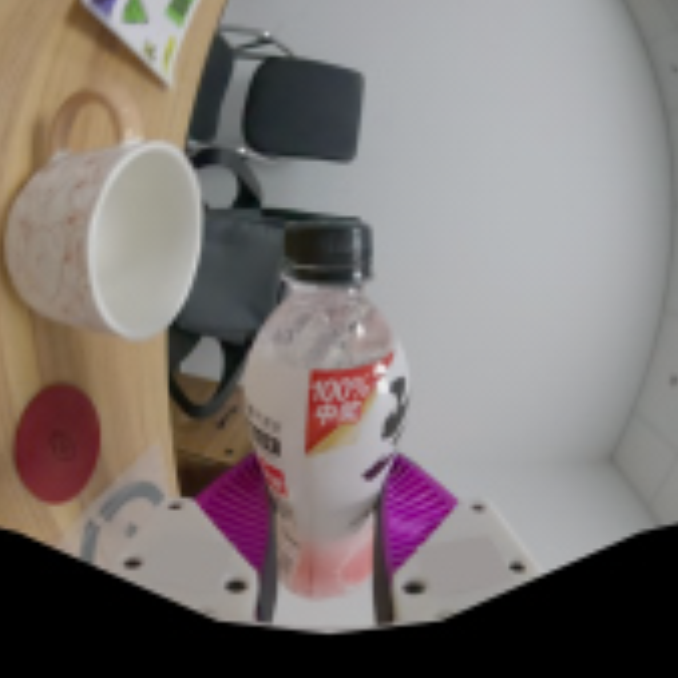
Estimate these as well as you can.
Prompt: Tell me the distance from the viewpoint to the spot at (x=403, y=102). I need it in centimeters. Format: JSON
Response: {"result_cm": 116.4}

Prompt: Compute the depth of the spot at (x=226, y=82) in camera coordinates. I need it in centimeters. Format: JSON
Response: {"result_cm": 87.3}

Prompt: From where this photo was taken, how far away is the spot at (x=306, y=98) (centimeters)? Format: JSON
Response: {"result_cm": 94.5}

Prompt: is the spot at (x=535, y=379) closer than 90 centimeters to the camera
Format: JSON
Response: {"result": false}

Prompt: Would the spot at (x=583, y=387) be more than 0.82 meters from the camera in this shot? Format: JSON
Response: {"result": true}

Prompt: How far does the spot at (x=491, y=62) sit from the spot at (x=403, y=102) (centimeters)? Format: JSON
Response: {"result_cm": 50.1}

